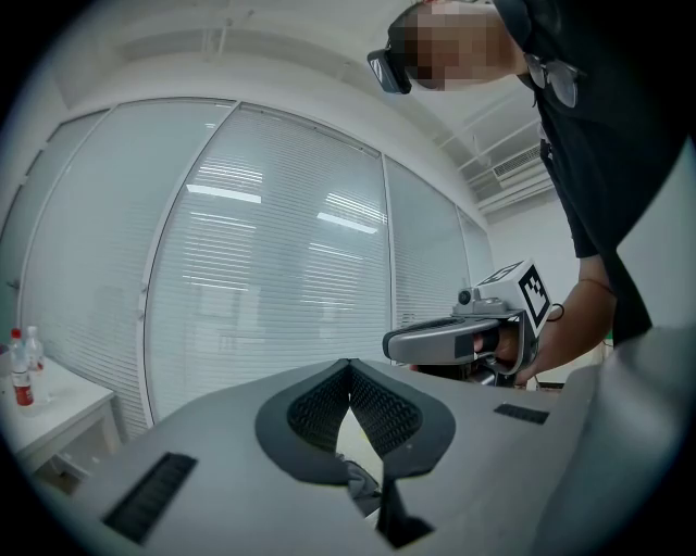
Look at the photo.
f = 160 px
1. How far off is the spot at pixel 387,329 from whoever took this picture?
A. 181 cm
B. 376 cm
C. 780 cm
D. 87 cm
D.
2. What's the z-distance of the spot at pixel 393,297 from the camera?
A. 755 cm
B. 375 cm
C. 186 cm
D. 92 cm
D.
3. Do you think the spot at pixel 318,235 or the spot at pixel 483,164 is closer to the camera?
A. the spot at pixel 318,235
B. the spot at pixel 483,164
A.
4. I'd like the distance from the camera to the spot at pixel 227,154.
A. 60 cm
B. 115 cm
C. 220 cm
A.
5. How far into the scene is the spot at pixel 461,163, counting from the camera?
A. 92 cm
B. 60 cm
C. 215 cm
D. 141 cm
C.
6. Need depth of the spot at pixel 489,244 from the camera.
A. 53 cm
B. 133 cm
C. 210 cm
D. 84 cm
C.
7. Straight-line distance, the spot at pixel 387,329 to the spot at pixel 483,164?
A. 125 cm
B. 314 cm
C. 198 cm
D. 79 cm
B.
